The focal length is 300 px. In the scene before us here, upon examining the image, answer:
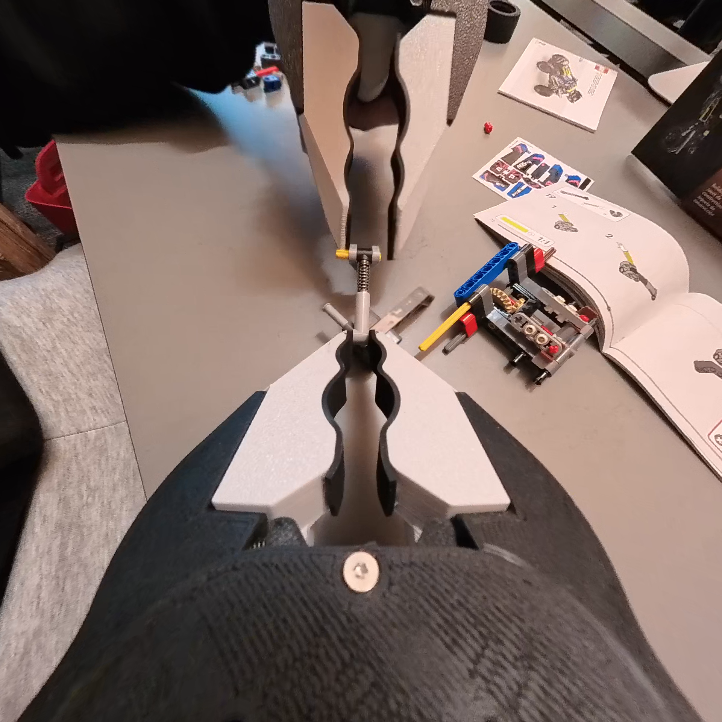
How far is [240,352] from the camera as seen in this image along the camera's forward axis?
168 mm

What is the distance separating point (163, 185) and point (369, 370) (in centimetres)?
19.4

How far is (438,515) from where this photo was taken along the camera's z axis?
0.210 feet

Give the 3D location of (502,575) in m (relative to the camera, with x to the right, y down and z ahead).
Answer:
(0.023, 0.035, 0.049)

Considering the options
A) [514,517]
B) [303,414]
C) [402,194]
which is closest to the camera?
[514,517]

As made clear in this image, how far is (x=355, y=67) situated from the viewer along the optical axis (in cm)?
13.6

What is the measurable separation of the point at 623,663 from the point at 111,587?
0.080 meters

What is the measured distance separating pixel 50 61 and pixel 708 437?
45.0 centimetres

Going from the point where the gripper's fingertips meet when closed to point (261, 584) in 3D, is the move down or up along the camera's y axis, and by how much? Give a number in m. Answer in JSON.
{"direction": "down", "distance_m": 0.050}

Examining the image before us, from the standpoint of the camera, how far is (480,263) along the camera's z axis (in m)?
0.214

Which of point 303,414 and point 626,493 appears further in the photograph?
point 626,493

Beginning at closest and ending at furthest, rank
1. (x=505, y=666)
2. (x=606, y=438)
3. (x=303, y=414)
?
(x=505, y=666) < (x=303, y=414) < (x=606, y=438)

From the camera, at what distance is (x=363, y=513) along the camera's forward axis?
0.143m

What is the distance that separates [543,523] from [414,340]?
0.432ft

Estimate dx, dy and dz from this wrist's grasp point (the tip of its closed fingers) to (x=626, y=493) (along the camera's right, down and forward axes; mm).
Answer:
(141, 85, 8)

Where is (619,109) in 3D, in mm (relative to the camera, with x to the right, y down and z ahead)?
(275, -267, 322)

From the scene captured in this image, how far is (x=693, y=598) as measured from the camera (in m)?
0.144

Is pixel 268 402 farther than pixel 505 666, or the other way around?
pixel 268 402

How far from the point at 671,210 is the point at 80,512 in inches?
19.48

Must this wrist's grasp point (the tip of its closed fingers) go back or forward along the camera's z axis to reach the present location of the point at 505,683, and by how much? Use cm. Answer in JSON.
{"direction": "back", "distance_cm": 11.3}

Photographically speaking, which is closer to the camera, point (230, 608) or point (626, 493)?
point (230, 608)

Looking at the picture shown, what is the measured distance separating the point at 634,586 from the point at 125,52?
41.3 cm

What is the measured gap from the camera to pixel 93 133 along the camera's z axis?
0.726ft

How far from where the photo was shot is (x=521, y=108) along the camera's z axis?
11.90 inches

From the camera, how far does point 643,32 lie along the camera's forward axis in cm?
41.7

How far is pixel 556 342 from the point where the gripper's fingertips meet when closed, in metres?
0.108

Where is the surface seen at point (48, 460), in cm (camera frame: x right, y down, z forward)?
(-18.8, 6.0, 18.2)
